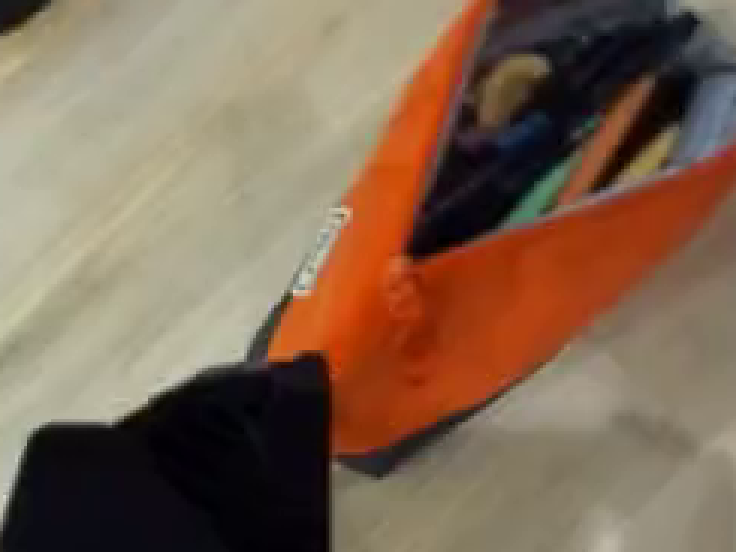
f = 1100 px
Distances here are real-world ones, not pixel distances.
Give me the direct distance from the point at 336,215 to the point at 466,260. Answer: Approximately 0.076m
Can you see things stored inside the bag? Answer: Yes, there are several items inside the bag.
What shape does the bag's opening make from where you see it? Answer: The opening makes a V shape that narrows to a point at the near end.
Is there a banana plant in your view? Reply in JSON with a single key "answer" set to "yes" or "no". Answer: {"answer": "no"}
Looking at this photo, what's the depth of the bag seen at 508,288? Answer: Approximately 0.378m
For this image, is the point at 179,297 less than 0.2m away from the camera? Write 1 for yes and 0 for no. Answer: 0
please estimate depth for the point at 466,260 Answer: Approximately 0.364m
